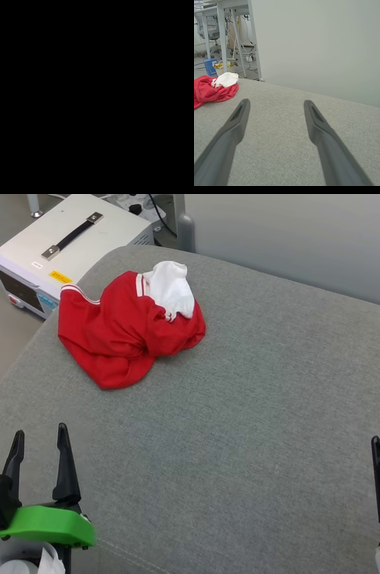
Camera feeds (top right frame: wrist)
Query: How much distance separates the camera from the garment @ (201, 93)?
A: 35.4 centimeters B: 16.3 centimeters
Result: A
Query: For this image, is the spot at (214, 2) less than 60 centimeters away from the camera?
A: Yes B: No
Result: B
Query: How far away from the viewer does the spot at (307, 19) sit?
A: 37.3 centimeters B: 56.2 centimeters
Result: B
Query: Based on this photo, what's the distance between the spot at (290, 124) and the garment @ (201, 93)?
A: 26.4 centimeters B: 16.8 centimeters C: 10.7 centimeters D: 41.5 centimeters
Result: A
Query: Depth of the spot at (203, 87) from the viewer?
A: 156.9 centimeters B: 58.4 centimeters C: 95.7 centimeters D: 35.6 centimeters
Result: D
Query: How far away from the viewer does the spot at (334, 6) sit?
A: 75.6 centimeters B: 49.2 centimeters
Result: B
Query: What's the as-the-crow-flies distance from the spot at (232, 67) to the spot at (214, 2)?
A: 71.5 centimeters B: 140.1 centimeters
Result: A
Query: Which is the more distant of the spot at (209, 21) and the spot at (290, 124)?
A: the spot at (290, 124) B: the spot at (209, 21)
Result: B
